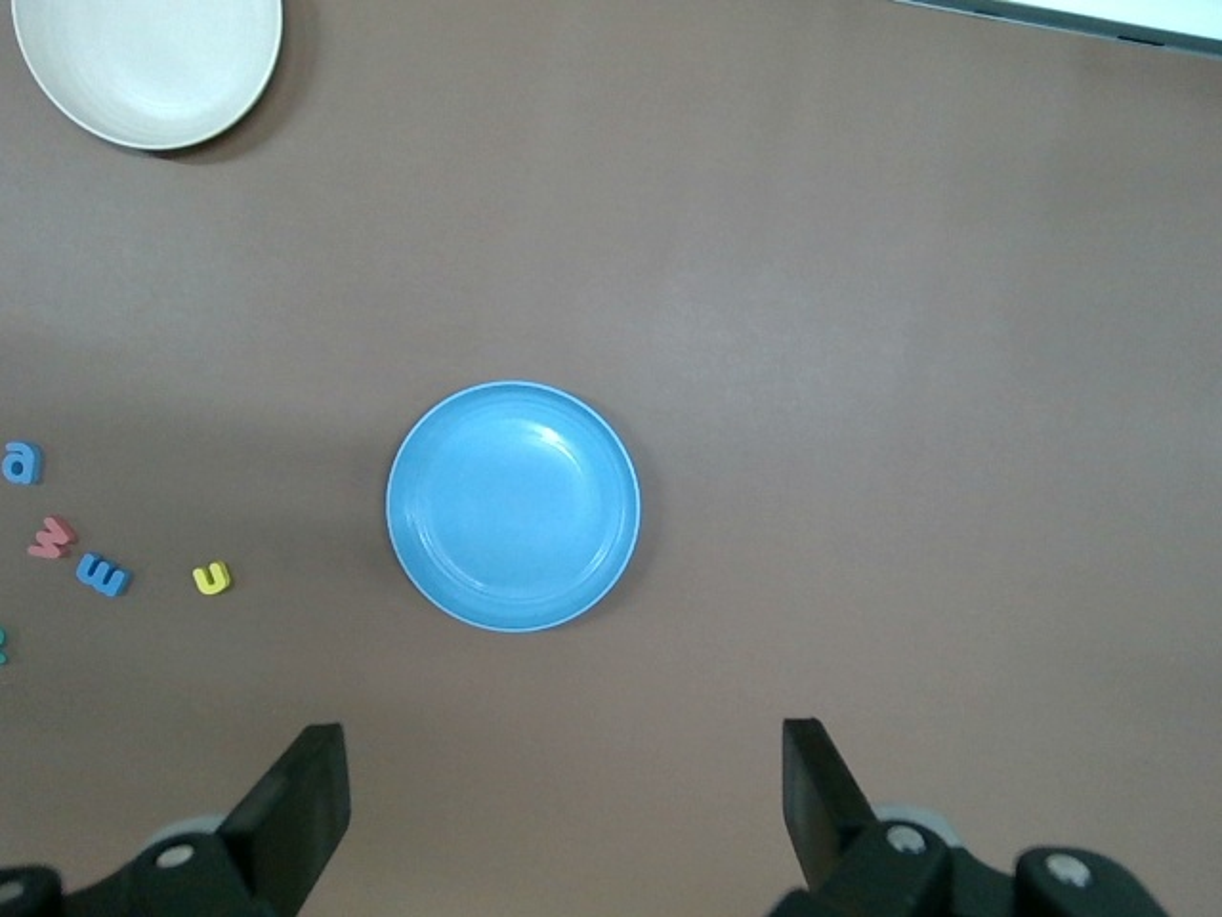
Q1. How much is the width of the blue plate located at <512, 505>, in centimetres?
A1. 19.8 cm.

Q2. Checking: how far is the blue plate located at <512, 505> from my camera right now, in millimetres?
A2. 594 mm.

